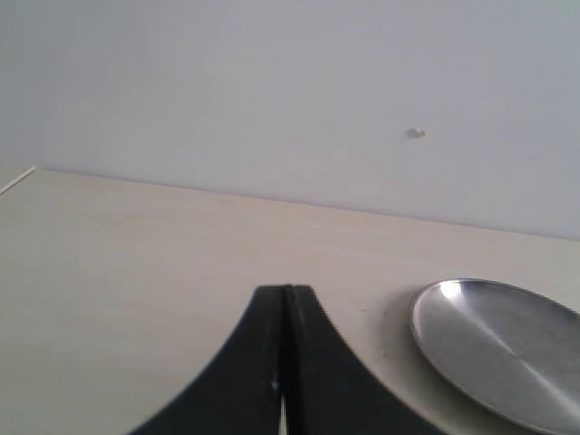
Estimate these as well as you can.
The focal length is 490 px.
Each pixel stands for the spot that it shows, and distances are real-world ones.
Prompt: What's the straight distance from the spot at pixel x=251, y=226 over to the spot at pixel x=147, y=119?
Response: approximately 20.7 centimeters

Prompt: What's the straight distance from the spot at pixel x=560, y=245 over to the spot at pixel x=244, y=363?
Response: approximately 72.4 centimeters

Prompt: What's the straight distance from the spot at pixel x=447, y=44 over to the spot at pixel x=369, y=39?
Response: approximately 9.6 centimeters

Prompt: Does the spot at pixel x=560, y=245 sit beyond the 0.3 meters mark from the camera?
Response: yes

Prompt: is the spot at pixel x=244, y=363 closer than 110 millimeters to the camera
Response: yes

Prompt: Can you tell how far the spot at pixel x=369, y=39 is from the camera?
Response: approximately 60.4 centimeters

